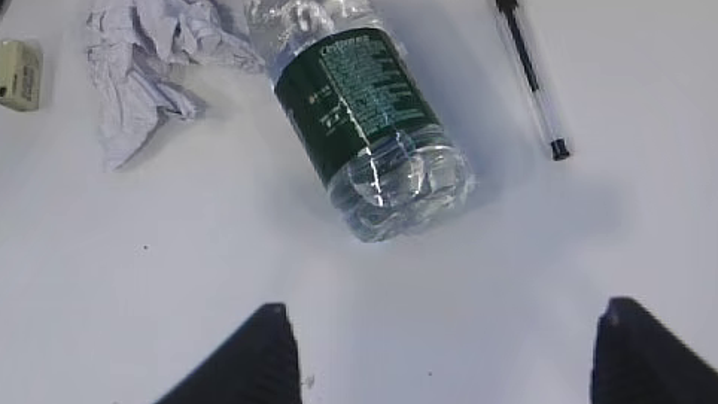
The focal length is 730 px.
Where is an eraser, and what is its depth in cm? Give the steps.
Position in the image: (15, 72)
Edge pixels: (15, 111), (21, 41)
Span in the image = √((21 - 15)² + (111 - 41)²) = 70 px
Physical span ≈ 3.6 cm
Distance from the camera = focal length × physical span / span in the image = 730 × 3.6 / 70 = 37.5 cm
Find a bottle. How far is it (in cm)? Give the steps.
Position in the image: (347, 79)
Edge pixels: (278, 97), (390, 33)
Span in the image = √((390 - 278)² + (97 - 33)²) = 129 px
Physical span ≈ 5.9 cm
Distance from the camera = focal length × physical span / span in the image = 730 × 5.9 / 129 = 33.4 cm
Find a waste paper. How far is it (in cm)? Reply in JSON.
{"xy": [148, 55], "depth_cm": 36.7}
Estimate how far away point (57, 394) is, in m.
0.354
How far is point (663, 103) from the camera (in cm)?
35.8
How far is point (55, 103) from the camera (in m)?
0.390
